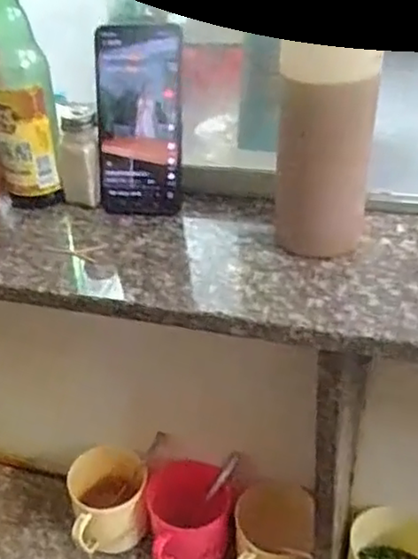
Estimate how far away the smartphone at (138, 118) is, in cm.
58.5
